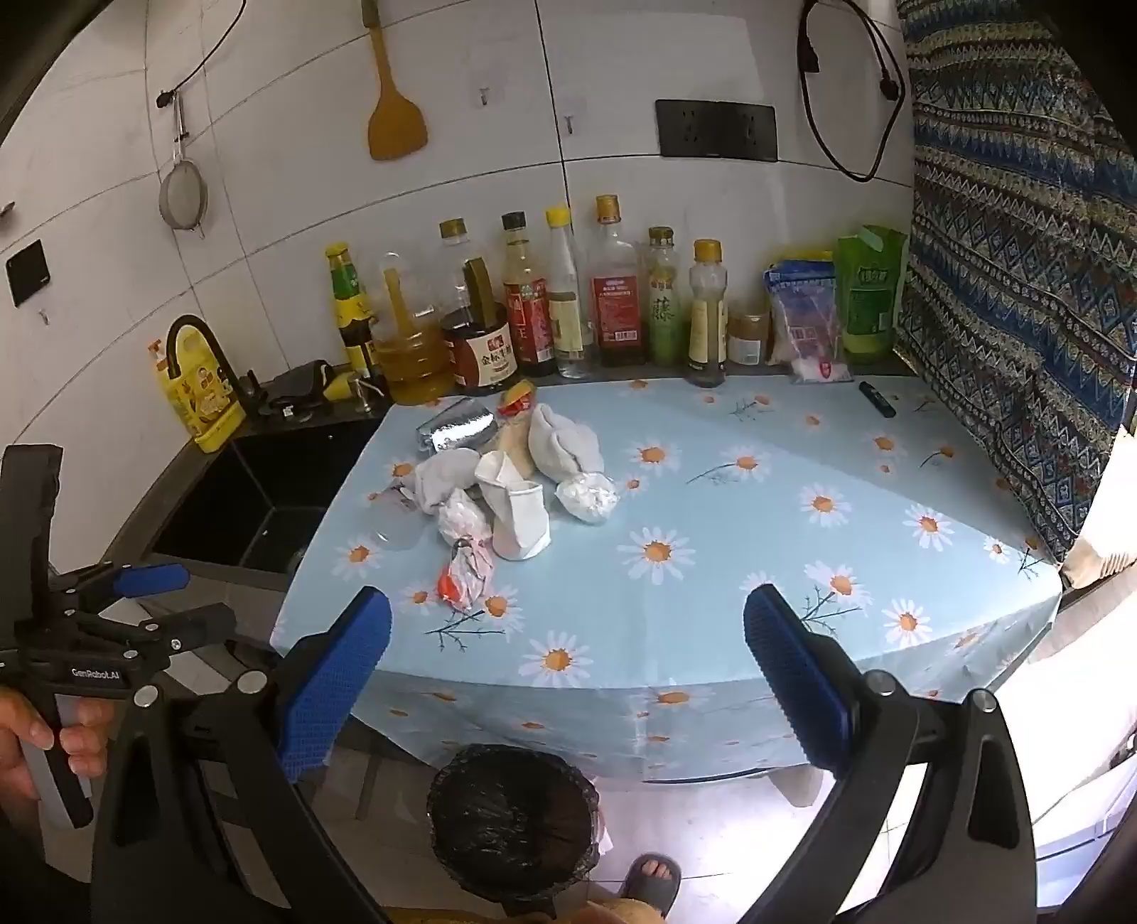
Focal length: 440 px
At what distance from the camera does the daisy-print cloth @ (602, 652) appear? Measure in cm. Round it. It's 32cm away.
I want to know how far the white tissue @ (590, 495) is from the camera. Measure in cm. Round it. 40cm, roughly.
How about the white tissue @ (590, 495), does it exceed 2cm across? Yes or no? yes
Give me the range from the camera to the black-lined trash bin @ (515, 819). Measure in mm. Looks like 557mm.
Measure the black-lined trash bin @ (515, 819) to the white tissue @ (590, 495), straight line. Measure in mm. Best guess: 591mm.
